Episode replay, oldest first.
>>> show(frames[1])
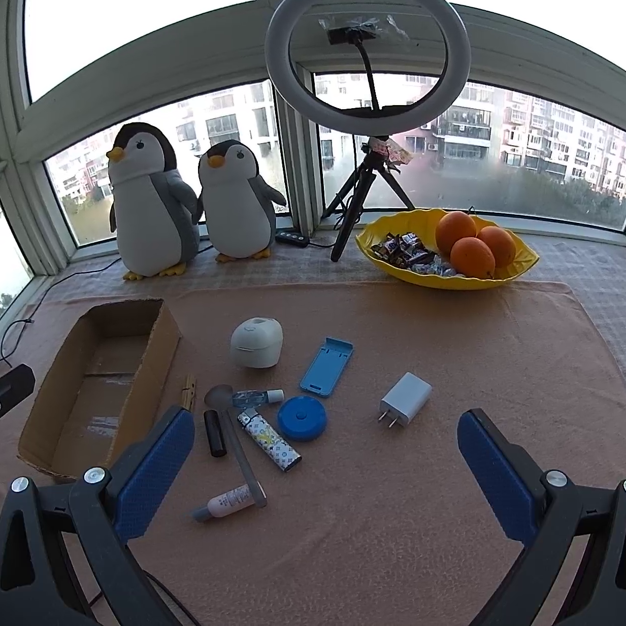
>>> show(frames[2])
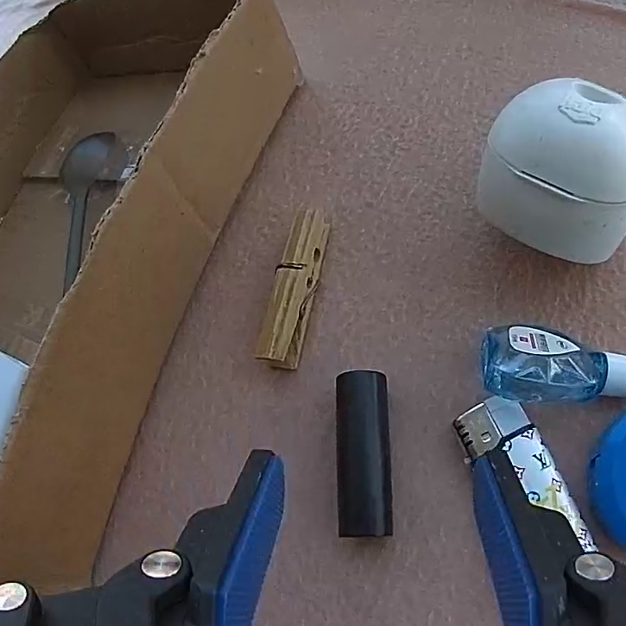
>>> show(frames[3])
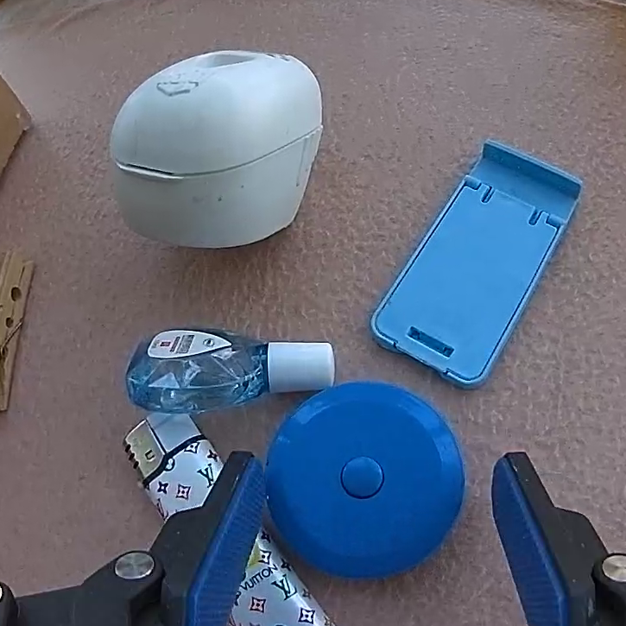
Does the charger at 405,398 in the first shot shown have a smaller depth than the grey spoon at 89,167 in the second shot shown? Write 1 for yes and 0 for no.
0
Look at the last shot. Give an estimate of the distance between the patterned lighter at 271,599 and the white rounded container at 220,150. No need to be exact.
roughly 11 cm
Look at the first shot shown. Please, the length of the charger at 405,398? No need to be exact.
roughly 5 cm
